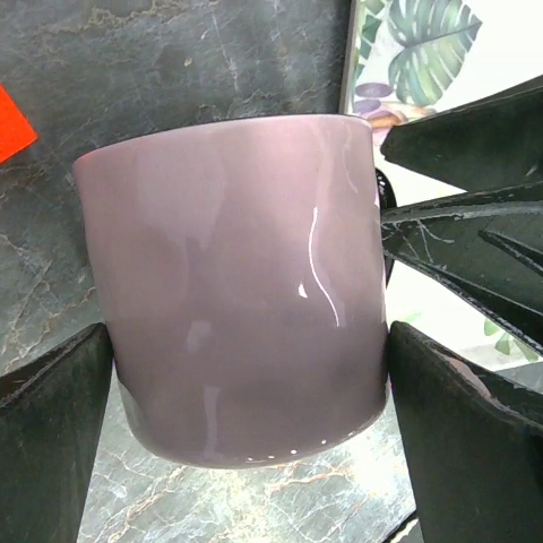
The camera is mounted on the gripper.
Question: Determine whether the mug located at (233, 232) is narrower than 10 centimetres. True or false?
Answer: True.

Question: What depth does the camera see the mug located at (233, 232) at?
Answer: 11.2 centimetres.

